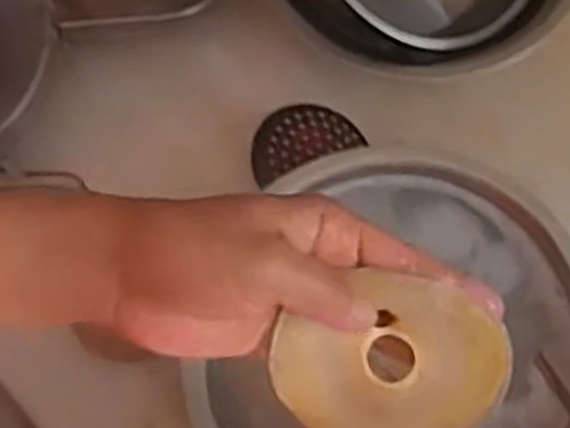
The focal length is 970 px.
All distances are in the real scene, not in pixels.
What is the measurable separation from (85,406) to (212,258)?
1.528ft

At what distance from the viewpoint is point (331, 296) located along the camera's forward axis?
38.0cm

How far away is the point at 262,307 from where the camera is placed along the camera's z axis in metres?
0.37

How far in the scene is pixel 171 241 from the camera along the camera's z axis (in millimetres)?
367

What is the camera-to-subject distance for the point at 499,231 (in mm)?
758

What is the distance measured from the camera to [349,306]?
384 millimetres

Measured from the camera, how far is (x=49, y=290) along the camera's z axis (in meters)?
0.38

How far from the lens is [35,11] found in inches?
34.54

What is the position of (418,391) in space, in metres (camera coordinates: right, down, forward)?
(0.058, 0.075, 0.415)

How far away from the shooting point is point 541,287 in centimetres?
74.0

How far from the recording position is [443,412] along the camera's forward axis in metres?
0.42

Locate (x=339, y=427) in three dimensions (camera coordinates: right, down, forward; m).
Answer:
(0.025, 0.092, 0.424)

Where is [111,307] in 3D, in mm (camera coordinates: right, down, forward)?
(-64, 35, 381)

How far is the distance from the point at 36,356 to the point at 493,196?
1.278ft
